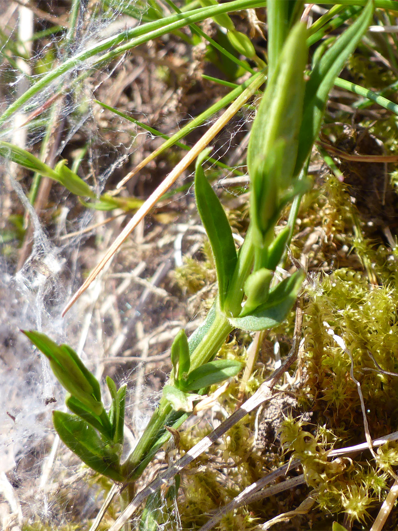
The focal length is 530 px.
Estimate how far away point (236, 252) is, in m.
0.088
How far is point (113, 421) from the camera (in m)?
0.094
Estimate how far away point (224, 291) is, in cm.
8.7
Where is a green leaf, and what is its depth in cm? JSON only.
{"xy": [277, 136], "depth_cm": 6.9}
